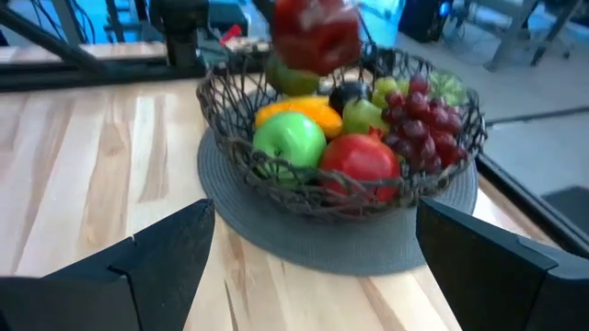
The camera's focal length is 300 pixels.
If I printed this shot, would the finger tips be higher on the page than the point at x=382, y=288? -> Yes.
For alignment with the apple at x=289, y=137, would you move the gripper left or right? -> left
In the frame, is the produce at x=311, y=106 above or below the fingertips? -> The produce at x=311, y=106 appears above the fingertips in the frame.
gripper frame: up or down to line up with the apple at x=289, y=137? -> Shift down.
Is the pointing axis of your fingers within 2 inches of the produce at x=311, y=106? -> Yes.
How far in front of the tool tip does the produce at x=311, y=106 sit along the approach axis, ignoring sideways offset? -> Something like 11.5 inches.
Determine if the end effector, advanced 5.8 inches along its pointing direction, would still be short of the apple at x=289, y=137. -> Yes.
